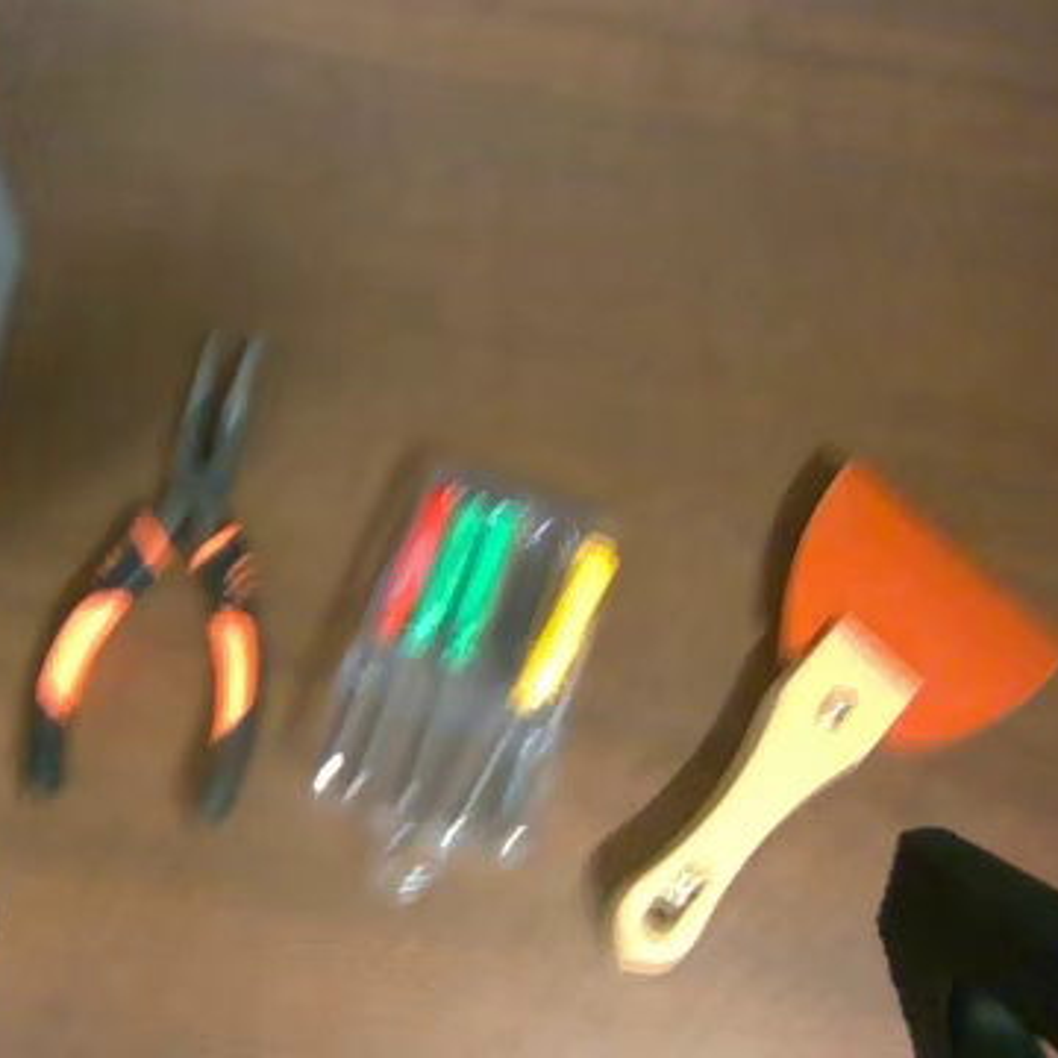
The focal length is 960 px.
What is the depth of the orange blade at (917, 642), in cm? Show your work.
True size ≈ 8.6 cm
Edge pixels: (803, 540), (1000, 716)
Size in pixels = sqrt((1000 - 803)^2 + (716 - 540)^2) = 264 px
Distance = focal length * true size / size in pixels = 960 * 8.6 / 264 = 31.3 cm
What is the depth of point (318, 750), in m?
0.307
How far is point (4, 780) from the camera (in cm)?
29.5
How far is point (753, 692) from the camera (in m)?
0.326
